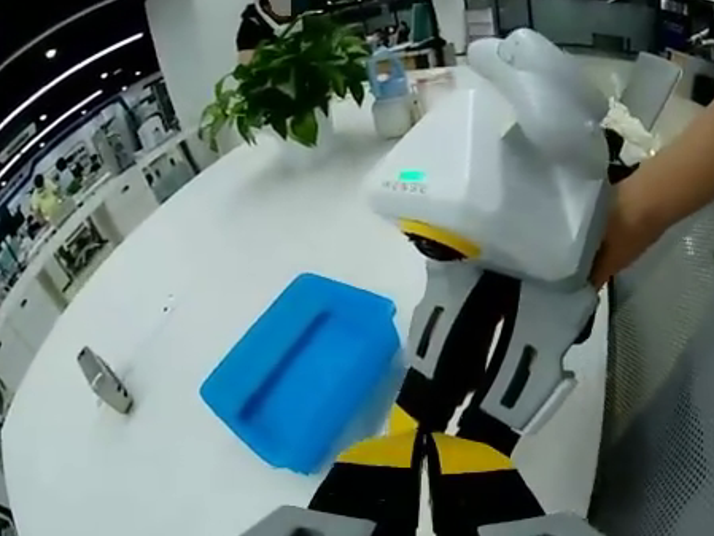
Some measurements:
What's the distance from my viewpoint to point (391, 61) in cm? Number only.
62.8
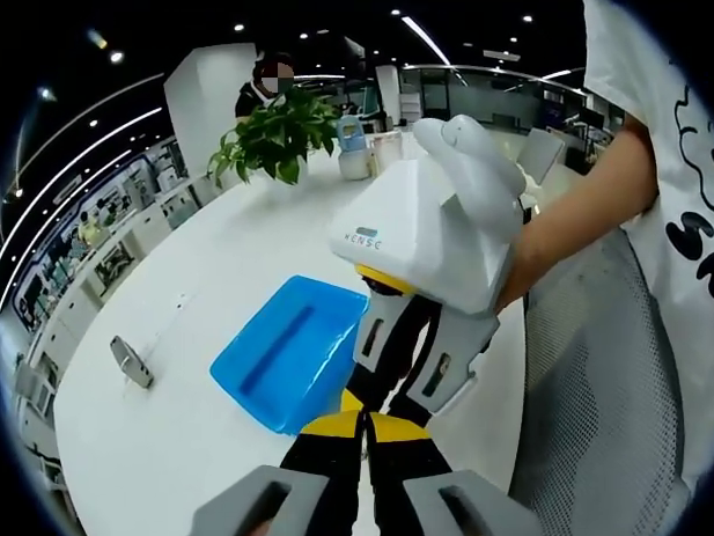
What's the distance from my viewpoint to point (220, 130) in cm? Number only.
210.3
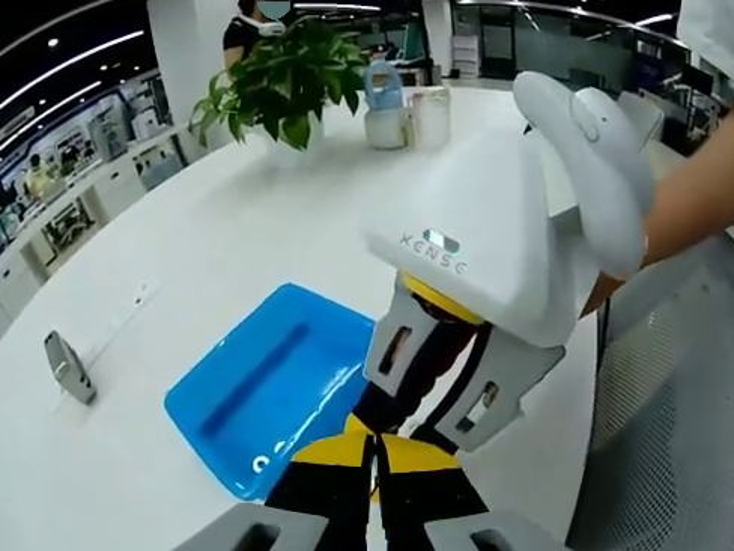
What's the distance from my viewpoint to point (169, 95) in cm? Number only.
235.2
